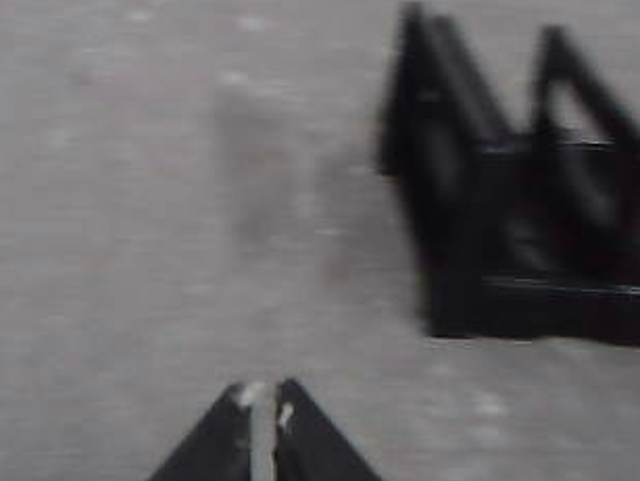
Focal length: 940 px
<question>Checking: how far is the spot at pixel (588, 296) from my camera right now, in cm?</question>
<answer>34.4</answer>
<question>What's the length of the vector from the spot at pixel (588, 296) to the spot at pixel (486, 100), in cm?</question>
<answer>8.0</answer>
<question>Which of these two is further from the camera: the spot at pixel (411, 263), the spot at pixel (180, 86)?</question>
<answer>spot at pixel (180, 86)</answer>
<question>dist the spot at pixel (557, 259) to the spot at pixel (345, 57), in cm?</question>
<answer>19.7</answer>
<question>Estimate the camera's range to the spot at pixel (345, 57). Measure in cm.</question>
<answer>52.5</answer>
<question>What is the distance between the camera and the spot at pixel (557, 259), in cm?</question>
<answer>38.1</answer>
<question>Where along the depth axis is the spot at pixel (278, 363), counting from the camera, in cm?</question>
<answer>31.7</answer>
